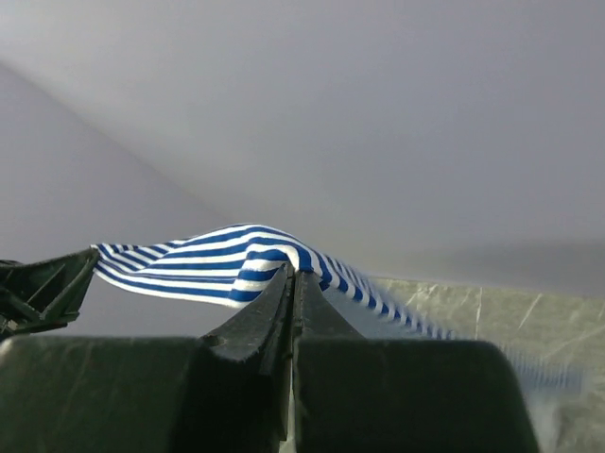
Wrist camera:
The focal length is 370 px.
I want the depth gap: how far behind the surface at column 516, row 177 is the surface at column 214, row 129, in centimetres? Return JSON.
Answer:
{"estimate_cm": 18.9}
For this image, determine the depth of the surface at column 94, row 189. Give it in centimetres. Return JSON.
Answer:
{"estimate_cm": 79.1}
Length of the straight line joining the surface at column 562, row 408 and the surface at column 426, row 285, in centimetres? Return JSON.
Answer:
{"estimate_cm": 28.7}
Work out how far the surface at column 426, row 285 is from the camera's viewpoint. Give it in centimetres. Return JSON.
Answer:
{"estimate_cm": 70.6}
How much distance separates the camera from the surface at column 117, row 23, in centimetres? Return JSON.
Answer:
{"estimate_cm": 43.6}
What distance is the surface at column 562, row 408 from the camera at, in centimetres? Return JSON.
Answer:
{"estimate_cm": 46.2}
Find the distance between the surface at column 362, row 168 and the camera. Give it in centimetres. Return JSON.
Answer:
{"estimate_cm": 48.1}
